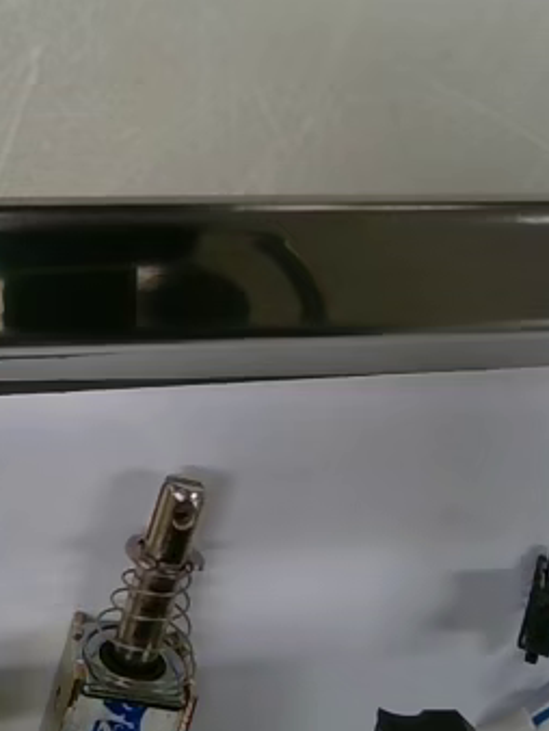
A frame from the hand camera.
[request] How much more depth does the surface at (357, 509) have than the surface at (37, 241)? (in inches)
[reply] 1.8
